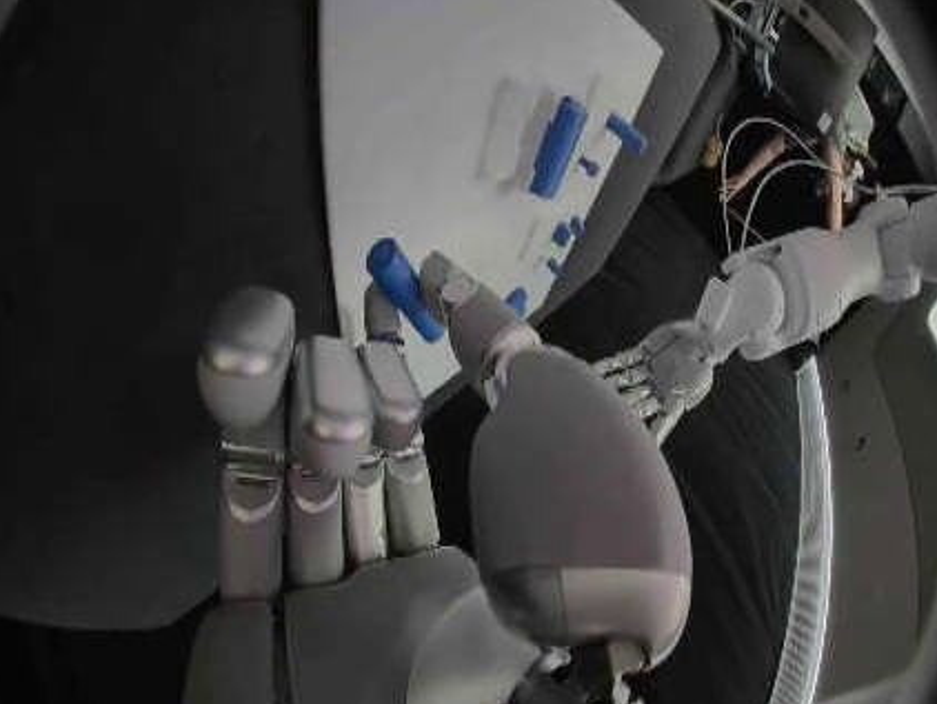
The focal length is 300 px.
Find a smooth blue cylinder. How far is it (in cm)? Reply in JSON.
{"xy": [560, 141], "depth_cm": 17.1}
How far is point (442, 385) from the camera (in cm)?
50.7
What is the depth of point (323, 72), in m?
0.089
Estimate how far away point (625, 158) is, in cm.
36.1
